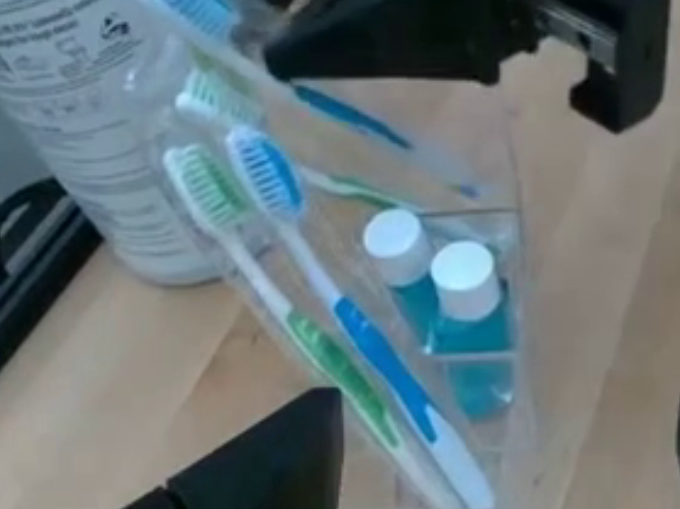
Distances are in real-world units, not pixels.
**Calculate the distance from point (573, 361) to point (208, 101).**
19.6 centimeters

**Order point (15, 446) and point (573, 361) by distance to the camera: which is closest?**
Point (573, 361)

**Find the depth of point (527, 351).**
35.5 centimeters

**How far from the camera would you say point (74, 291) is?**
46.1 centimeters

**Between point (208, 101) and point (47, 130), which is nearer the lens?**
Point (208, 101)

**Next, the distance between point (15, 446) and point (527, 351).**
25.4 centimeters

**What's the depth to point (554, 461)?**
32.0 centimeters

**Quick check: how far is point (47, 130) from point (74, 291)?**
13.1 centimeters

